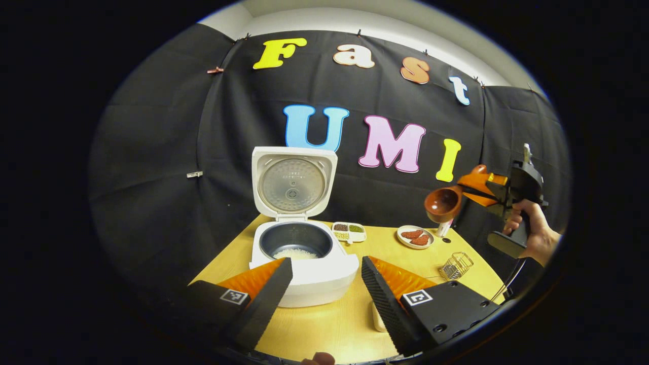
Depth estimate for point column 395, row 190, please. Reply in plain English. Measured from the camera, point column 395, row 190 is 822 millimetres away.
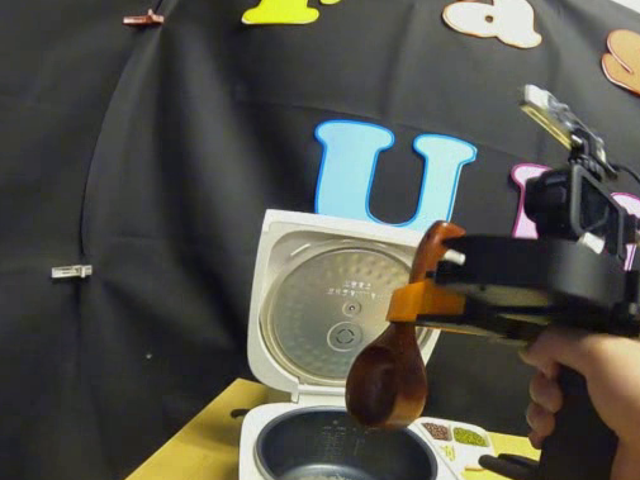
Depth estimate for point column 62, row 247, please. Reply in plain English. Measured from the camera, point column 62, row 247 is 744 millimetres away.
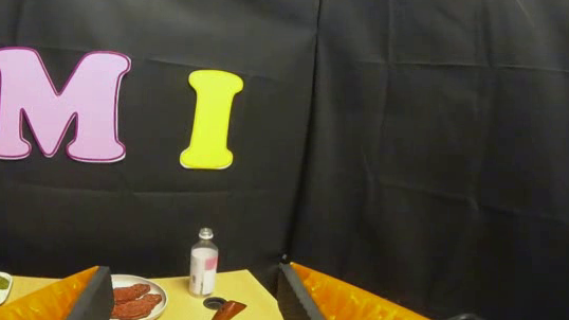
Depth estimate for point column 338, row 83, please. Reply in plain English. Measured from the camera, point column 338, row 83 is 1090 millimetres away.
